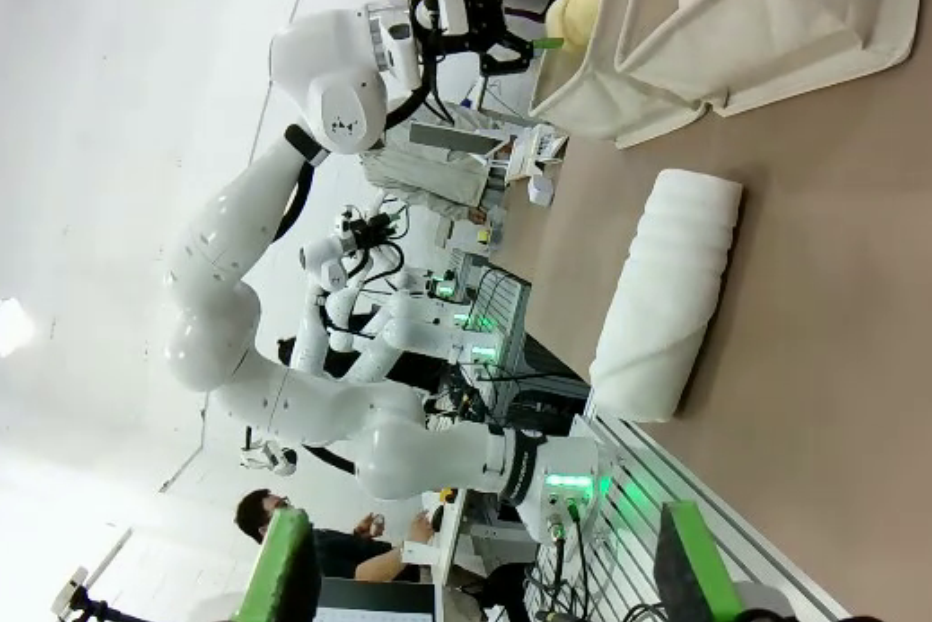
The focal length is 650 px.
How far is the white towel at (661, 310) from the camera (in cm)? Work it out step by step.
Actual span ≈ 21.3 cm
Edges: (625, 419), (707, 175)
Span in pixels = √((707 - 625)² + (419 - 175)²) = 257 px
Distance from the camera = focal length · actual span / span in pixels = 650 · 21.3 / 257 = 53.9 cm
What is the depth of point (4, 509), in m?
3.38
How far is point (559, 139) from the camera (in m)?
2.07
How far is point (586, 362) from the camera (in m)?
0.83
